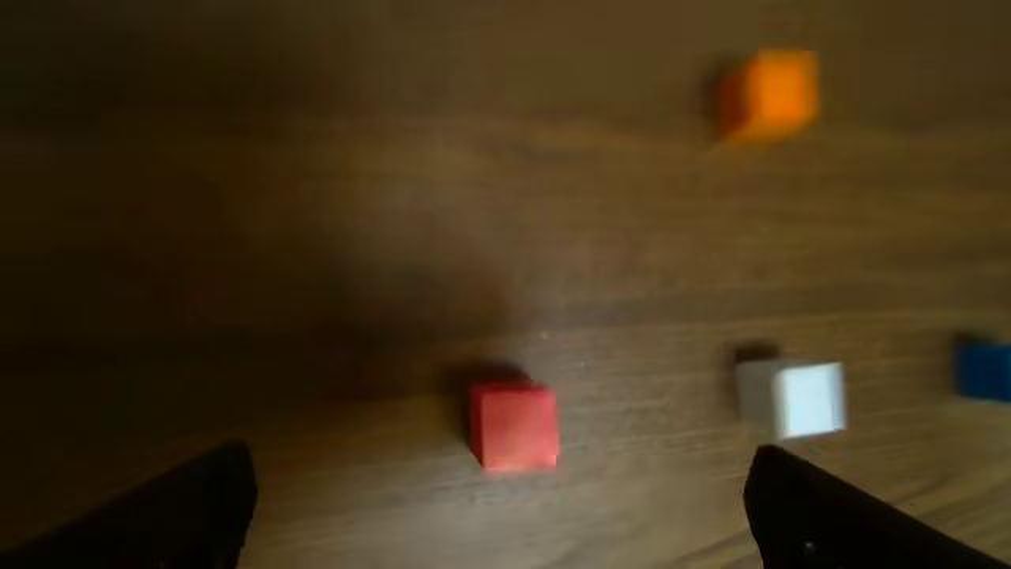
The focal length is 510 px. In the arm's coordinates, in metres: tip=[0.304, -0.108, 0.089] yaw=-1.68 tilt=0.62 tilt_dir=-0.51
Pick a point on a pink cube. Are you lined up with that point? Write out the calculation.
Pink cube: at (514, 425)
Spot straight below the gripper: (439, 403)
Offset right in the image ≈ 0.024 m
Offset up in the image ≈ -0.004 m
Image right, in the arm's axes = (cos(yaw), sin(yaw)) = (cos(-1.68), sin(-1.68)) = (-0.109, -0.994)
Image up, in the arm's axes = (-sin(yaw), cos(yaw)) = (0.994, -0.109)
Move = offset right × image right + offset up × image up = 0.024 × (-0.109, -0.994) + (-0.004) × (0.994, -0.109) = (-0.007, -0.023) m
Target = tip + move = (0.304, -0.108) + (-0.007, -0.023) = (0.297, -0.131) m
Distance to move = √((-0.007)² + (-0.023)²) = 0.024 m
Lined up (within 0.02 m)? 0.024 ≥ 0.02, so no
